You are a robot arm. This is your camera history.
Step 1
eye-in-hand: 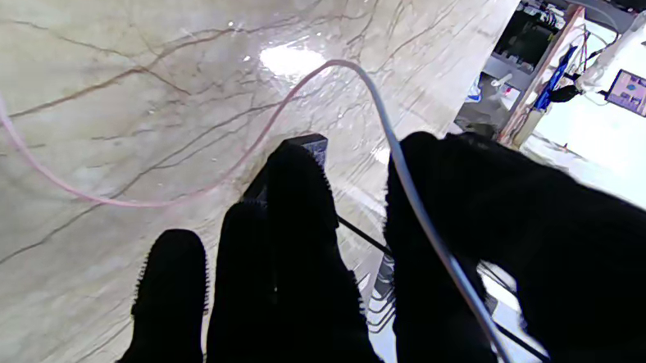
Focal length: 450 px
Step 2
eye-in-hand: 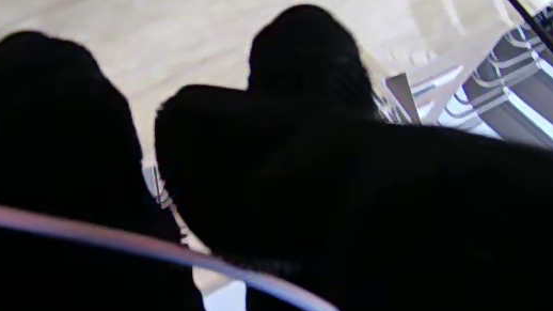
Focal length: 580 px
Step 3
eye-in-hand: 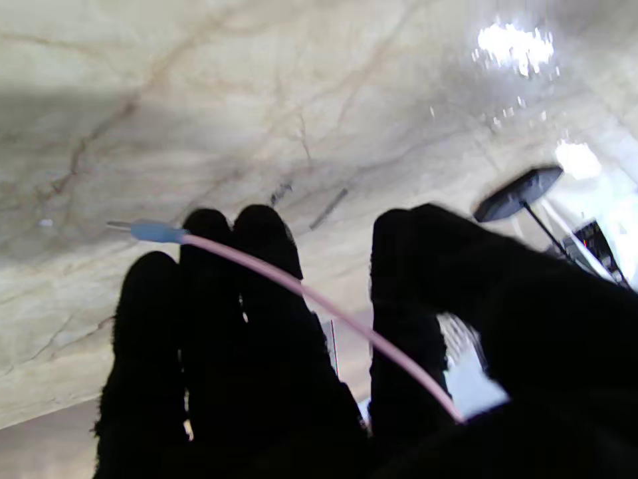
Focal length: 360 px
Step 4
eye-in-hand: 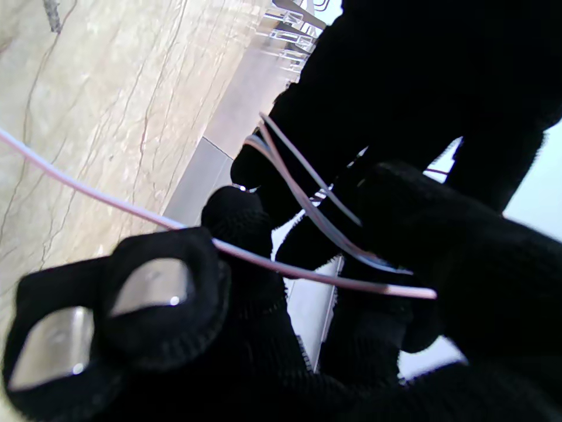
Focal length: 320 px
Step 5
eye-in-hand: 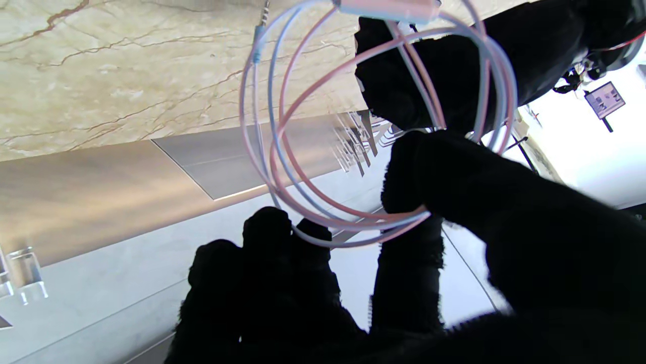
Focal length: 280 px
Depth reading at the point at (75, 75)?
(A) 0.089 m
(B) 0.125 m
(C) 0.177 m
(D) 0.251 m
D
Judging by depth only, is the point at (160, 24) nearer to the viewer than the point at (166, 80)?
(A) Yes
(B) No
A
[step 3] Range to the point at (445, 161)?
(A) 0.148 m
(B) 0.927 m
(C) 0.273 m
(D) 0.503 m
C
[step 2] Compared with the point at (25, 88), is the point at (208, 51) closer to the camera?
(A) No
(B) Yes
A
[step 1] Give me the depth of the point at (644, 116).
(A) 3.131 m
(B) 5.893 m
A
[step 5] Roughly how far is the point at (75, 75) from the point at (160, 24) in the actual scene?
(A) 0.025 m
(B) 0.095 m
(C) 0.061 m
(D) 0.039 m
B
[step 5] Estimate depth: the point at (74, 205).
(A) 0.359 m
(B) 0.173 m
A
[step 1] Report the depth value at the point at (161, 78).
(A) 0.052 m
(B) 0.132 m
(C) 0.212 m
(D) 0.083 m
C
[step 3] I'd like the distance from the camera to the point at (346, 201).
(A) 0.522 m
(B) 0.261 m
B
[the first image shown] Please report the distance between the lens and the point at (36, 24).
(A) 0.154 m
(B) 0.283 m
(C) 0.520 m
A
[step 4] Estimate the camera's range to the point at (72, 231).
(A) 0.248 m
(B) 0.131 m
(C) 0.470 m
A
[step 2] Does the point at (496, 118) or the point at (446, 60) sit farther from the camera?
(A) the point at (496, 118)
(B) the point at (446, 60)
A
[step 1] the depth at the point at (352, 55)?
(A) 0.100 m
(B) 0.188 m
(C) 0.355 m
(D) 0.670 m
C
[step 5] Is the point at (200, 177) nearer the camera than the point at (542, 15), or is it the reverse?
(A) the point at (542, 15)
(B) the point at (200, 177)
A
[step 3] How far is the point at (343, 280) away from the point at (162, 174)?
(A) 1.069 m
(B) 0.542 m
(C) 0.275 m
C
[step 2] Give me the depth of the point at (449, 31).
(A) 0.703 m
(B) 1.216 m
A
